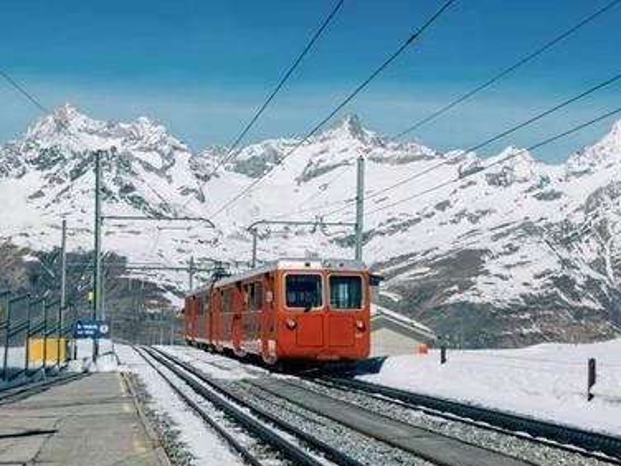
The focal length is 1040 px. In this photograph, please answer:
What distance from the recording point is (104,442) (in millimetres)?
14104

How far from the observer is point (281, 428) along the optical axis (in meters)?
16.4

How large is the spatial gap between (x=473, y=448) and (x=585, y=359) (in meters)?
19.7

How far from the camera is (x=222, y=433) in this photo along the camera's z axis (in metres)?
15.4

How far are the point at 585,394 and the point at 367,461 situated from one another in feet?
35.6

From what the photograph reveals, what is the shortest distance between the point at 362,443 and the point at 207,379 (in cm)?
1467

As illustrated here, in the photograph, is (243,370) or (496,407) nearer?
(496,407)

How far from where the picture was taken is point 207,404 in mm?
21171

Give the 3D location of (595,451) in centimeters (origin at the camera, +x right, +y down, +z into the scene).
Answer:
(387, 297, 1440)

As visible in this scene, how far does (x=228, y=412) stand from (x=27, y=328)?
1364 centimetres

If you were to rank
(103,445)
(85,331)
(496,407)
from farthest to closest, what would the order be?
1. (85,331)
2. (496,407)
3. (103,445)

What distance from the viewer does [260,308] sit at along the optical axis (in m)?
31.9

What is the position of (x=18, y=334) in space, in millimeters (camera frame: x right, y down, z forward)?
(-9512, 3317, 33819)

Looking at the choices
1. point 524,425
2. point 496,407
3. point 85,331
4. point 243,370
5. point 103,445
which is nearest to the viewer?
point 103,445

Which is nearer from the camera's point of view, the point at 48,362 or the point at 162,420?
the point at 162,420

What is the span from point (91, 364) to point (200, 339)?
15.9 metres

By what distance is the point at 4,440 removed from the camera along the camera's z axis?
551 inches

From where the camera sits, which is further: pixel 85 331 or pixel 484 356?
pixel 85 331

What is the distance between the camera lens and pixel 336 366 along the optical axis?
3566cm

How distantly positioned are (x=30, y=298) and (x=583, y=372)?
51.4 feet

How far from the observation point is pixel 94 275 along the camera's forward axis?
4560 cm

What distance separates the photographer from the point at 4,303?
2696cm

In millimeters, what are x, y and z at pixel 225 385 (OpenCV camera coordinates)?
(-2177, 3901, 26690)
